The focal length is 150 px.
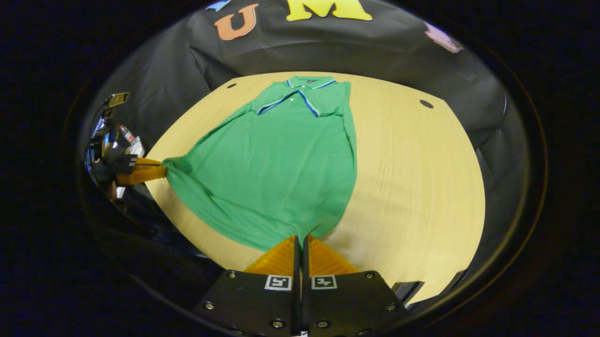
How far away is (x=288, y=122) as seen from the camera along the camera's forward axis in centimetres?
32.1

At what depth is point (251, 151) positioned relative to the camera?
11.23 inches

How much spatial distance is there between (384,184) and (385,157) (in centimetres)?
6.0

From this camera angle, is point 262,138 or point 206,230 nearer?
point 206,230

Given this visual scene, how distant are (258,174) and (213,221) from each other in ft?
0.390

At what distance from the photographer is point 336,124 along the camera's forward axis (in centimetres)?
29.6

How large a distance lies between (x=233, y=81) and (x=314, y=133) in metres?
0.740

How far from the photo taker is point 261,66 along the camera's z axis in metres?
0.580

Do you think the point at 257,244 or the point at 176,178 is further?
the point at 176,178

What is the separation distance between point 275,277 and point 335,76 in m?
0.682

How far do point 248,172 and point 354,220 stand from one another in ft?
0.635

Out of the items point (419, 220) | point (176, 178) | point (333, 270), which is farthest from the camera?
point (176, 178)

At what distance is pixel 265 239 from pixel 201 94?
1.044 metres

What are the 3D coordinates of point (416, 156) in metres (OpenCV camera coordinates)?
(0.216, -0.035, 0.218)

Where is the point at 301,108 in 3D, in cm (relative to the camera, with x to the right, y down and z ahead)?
(0.3, -18.3, 34.8)

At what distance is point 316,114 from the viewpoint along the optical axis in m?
0.319

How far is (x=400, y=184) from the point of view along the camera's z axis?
0.196 meters

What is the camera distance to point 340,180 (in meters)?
0.220

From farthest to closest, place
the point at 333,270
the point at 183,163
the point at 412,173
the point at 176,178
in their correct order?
the point at 183,163, the point at 176,178, the point at 412,173, the point at 333,270

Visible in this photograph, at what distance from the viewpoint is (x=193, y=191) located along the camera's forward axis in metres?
0.224

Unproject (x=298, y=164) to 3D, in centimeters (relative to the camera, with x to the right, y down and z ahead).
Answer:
(-0.3, -1.6, 25.0)

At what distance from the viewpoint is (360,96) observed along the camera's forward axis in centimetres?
35.8

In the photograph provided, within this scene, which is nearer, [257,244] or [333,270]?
[333,270]
